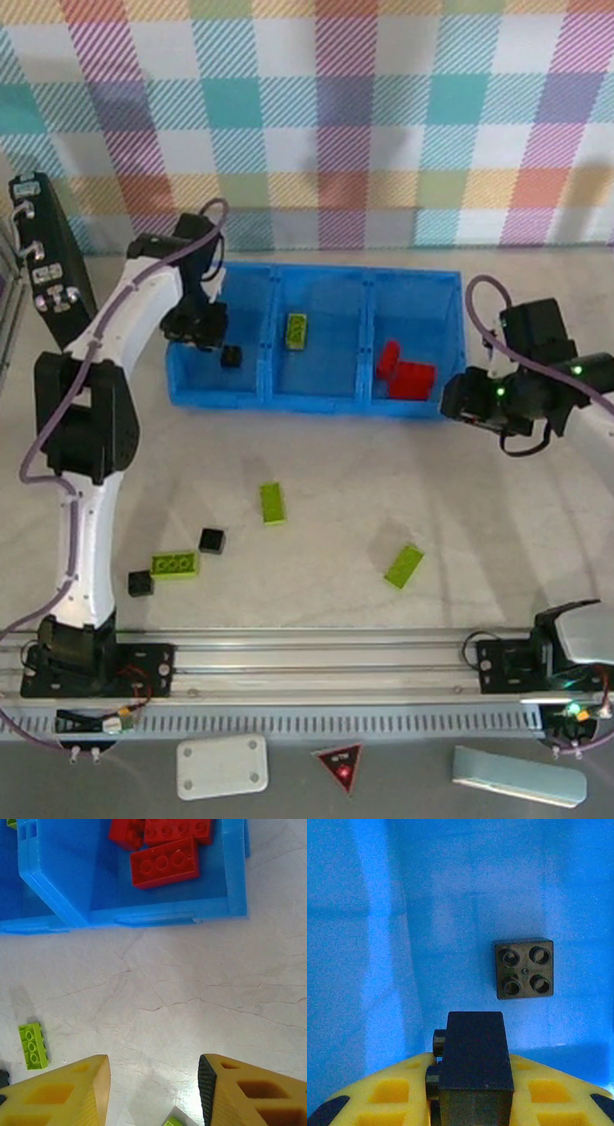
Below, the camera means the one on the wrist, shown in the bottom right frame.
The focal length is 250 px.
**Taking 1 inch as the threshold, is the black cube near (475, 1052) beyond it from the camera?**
Yes

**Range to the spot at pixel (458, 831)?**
13.7 centimeters

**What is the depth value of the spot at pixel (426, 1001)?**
16.5 centimeters

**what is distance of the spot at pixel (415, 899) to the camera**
14.8 centimeters

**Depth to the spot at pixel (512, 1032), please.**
16.7 centimeters

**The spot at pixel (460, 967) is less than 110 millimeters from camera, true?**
No

